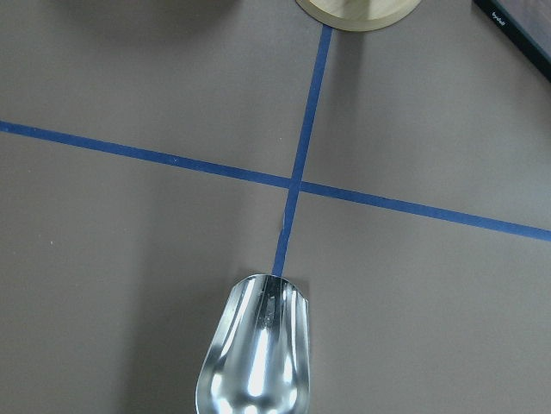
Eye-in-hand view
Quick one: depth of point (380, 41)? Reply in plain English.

The camera is 38.9 cm from point (380, 41).

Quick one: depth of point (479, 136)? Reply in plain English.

The camera is 38.5 cm from point (479, 136).

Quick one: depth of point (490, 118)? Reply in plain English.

The camera is 38.6 cm from point (490, 118).

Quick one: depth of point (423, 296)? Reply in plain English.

The camera is 38.1 cm from point (423, 296).

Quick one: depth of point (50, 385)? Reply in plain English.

The camera is 38.1 cm from point (50, 385).

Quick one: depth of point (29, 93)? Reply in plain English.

The camera is 38.9 cm from point (29, 93).

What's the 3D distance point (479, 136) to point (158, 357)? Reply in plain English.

Somewhere around 37.5 cm.

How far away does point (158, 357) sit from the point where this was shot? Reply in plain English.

Looks like 38.1 cm.

